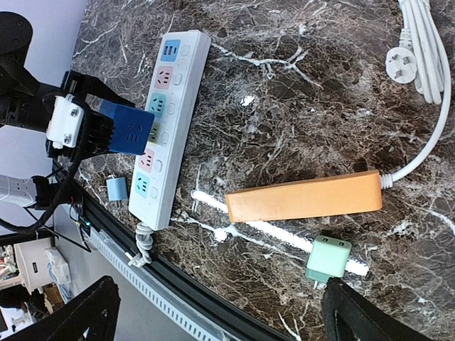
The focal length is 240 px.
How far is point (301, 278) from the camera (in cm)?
26.2
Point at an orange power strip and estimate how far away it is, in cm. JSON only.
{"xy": [302, 199], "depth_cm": 21.0}
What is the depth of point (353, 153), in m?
0.224
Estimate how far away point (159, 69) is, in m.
0.334
